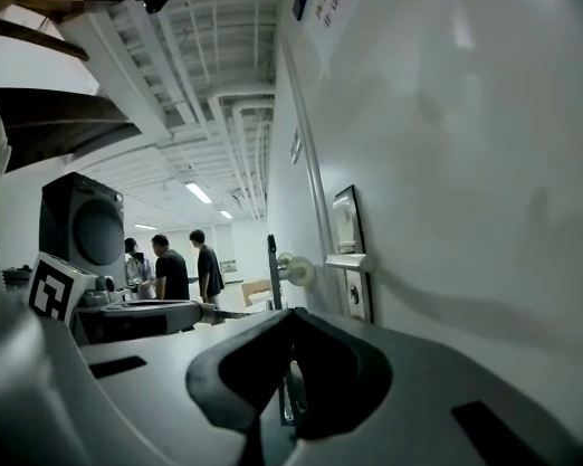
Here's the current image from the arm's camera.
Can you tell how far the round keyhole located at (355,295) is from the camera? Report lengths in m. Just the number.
0.304
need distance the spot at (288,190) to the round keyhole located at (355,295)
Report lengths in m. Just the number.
0.839
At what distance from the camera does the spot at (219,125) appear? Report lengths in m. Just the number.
1.315
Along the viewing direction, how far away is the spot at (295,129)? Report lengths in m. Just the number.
0.649
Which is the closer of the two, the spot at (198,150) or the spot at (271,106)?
spot at (271,106)
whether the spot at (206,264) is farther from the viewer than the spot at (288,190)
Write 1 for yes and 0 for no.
1
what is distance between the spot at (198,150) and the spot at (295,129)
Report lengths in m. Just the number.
1.929
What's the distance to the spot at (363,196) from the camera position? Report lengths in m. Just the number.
0.256
